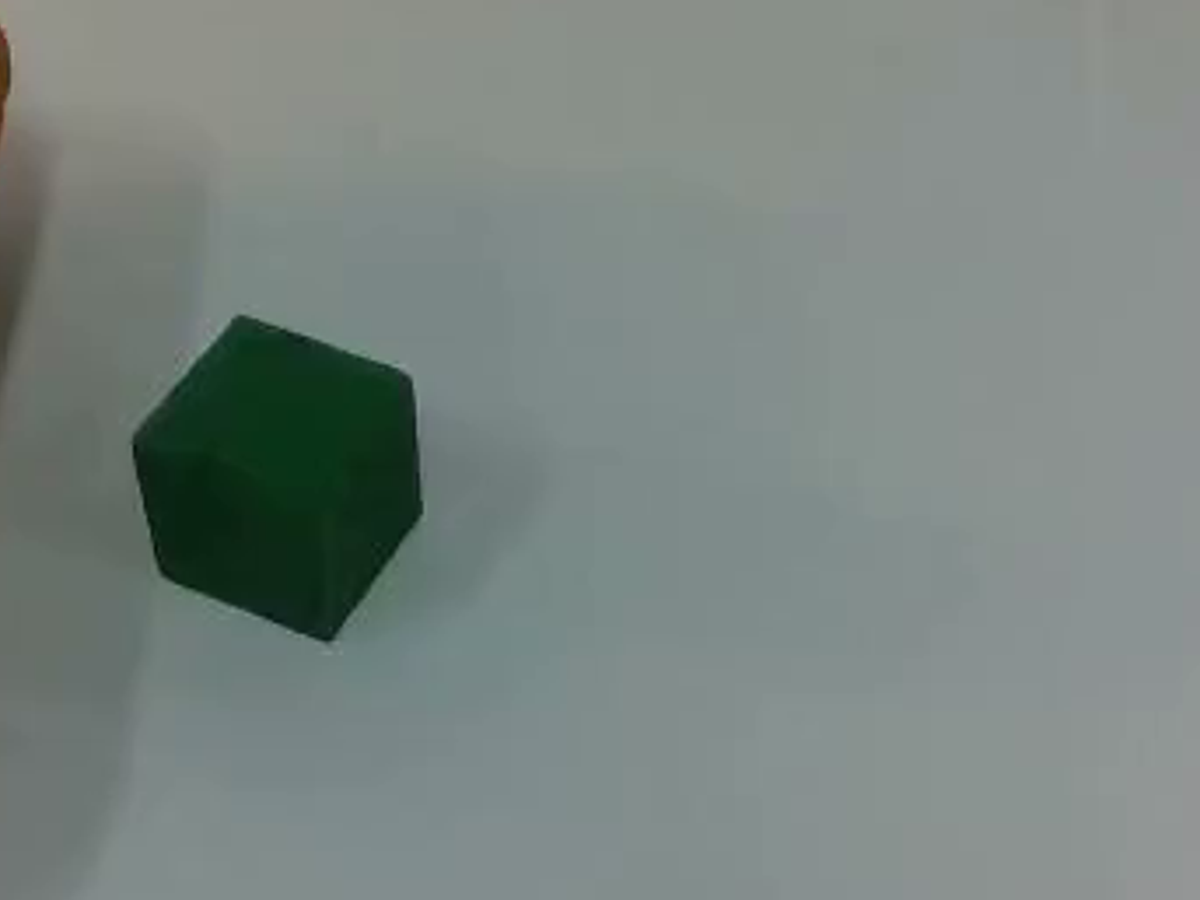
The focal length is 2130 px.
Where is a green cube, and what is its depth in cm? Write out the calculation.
Location: (281, 481)
Edges: (227, 599), (328, 348)
Size in pixels = √((328 − 227)² + (599 − 348)²) = 271 px
Physical size ≈ 6.5 cm
Depth = focal length × physical size / size in pixels = 2130 × 6.5 / 271 = 51.1 cm
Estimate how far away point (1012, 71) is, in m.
0.65
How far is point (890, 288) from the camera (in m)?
0.59
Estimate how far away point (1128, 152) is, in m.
0.62
